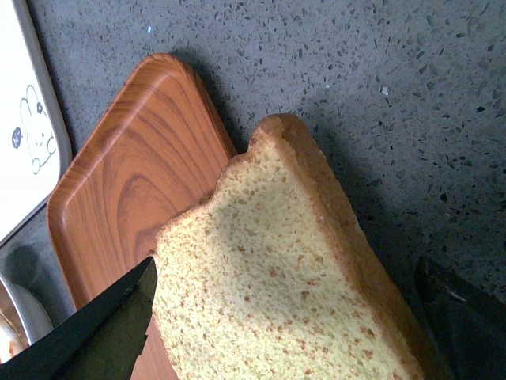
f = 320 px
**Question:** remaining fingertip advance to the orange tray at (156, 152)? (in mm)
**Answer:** 96 mm.

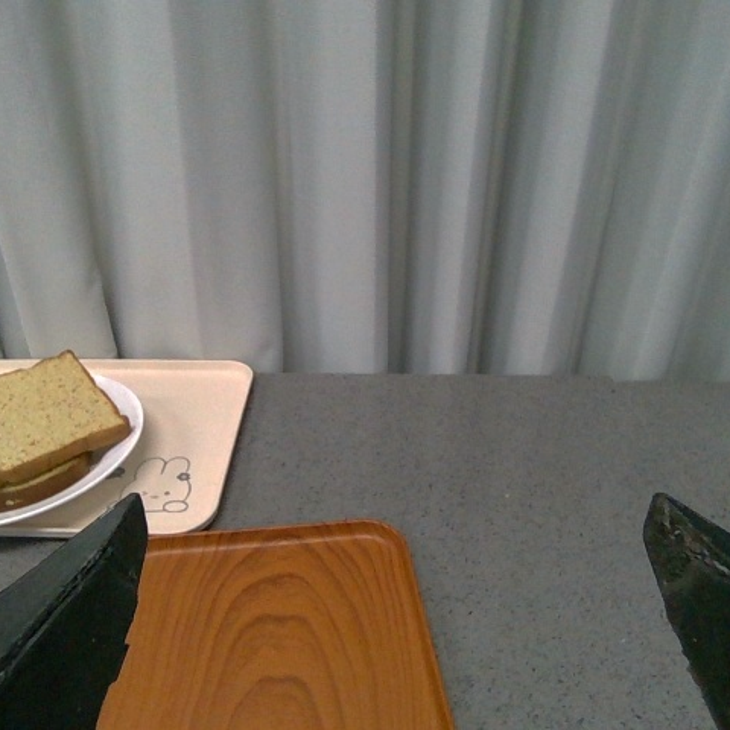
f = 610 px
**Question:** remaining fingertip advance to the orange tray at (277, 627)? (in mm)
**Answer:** 189 mm.

